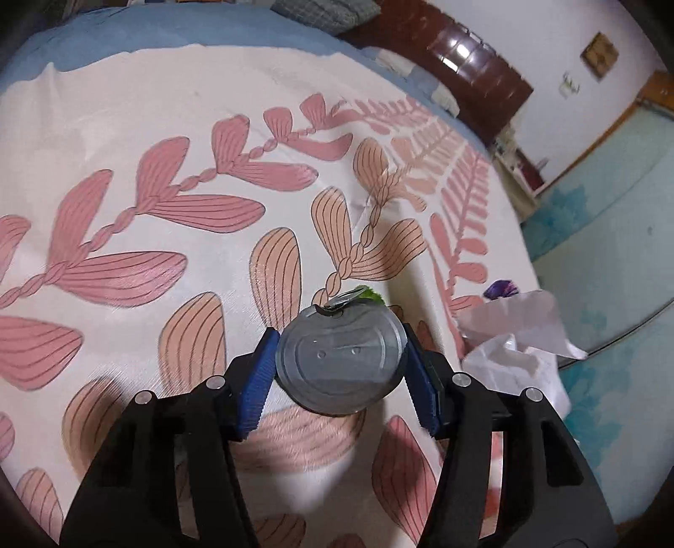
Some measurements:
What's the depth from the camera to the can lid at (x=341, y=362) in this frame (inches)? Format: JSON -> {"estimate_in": 4.0}
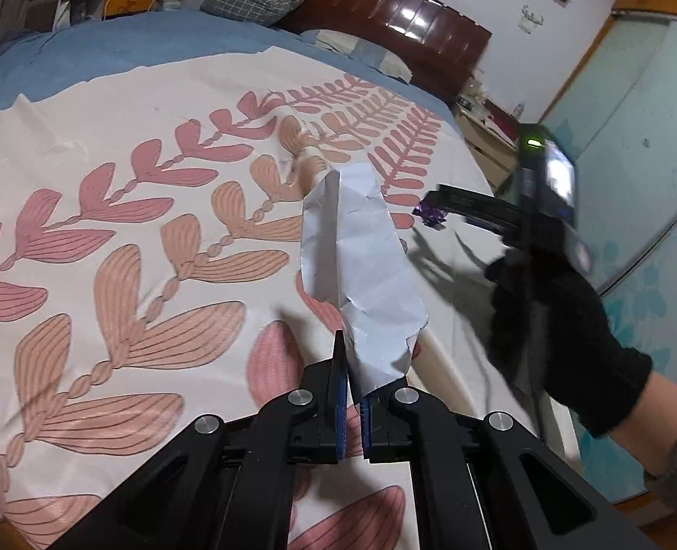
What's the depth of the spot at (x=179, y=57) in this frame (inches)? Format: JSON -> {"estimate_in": 19.6}
